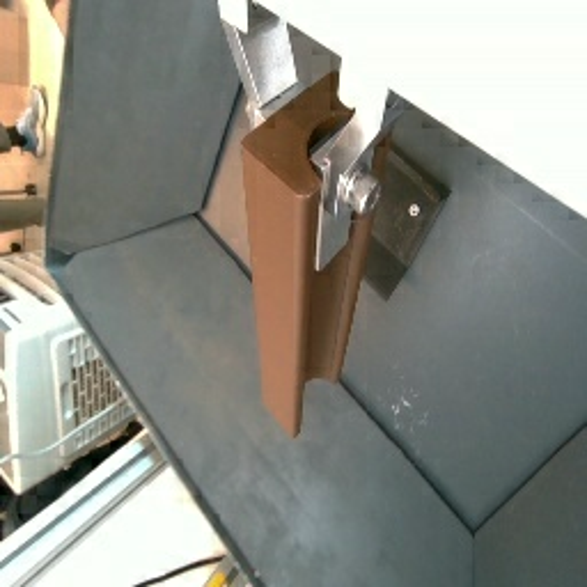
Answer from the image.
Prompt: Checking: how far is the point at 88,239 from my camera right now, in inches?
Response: The depth is 22.0 in.

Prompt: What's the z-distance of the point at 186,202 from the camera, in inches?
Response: Somewhere near 21.8 in.

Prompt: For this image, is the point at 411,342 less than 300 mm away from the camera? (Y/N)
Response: N

